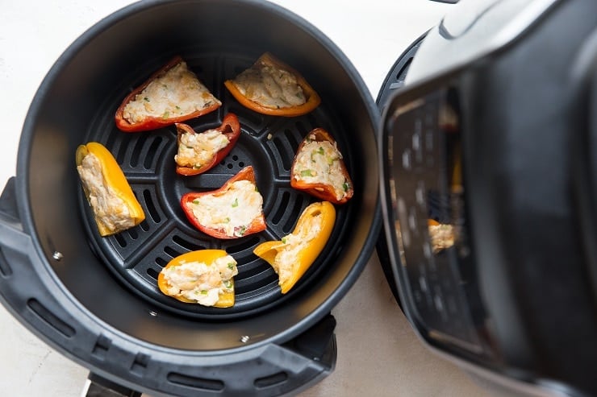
depth of the basket vent slot seen at x=196, y=382 0.479 m.
how far apart the basket vent slot seen at x=196, y=382 and the mini bell pepper seen at x=165, y=99 0.195 m.
Which is the closer of the two, point x=112, y=262 or point x=520, y=320? Point x=520, y=320.
Based on this photo, what's the distance between the perforated basket bottom seen at x=169, y=189 and point x=398, y=123? 0.206 m.
From where this photo was taken, how far away is the perforated basket bottom seen at x=169, y=189? 0.573 m.
I need the actual distance from point x=130, y=182 to point x=520, y=320, not the on-screen one. 0.294 m.
